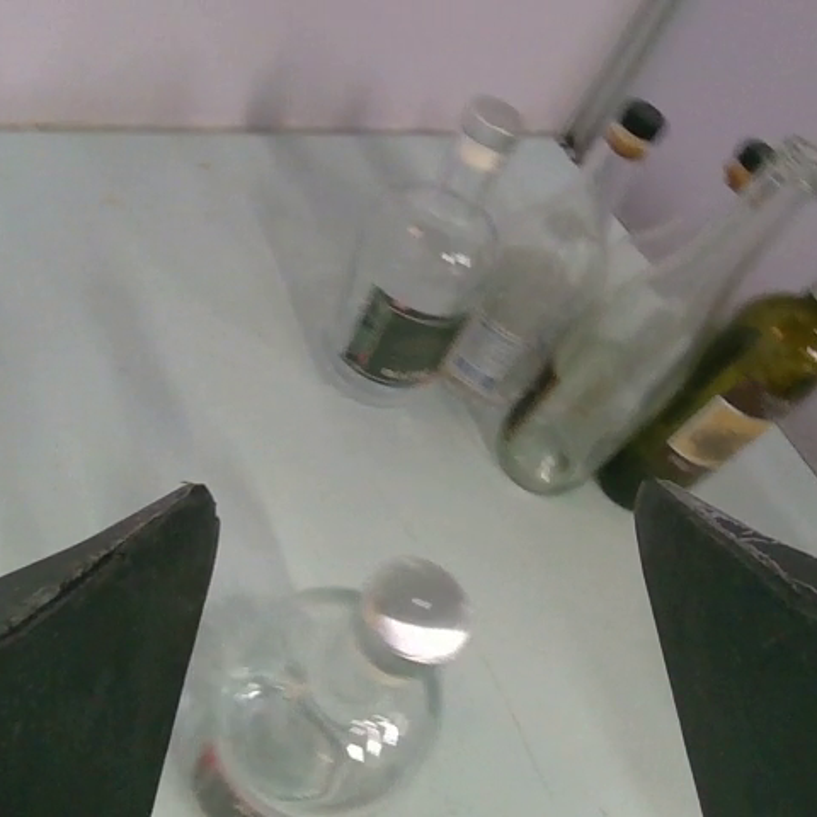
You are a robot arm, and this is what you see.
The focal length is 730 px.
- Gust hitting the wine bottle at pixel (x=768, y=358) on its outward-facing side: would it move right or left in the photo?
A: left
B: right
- A: left
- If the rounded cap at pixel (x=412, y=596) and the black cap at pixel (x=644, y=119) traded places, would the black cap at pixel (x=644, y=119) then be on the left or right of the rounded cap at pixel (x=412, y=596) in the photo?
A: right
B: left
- B: left
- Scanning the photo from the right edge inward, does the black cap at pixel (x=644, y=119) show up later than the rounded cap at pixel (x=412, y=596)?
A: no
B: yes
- A: no
